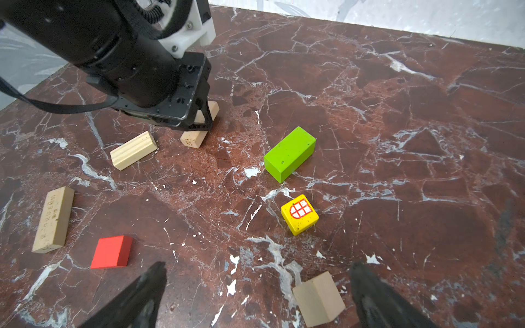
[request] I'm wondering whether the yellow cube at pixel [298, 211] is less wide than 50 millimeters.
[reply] yes
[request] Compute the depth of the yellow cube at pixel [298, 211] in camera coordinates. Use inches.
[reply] 7.7 inches
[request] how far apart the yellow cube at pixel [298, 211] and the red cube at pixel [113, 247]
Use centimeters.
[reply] 20.7 centimeters
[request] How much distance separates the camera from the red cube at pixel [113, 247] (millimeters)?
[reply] 205 millimeters
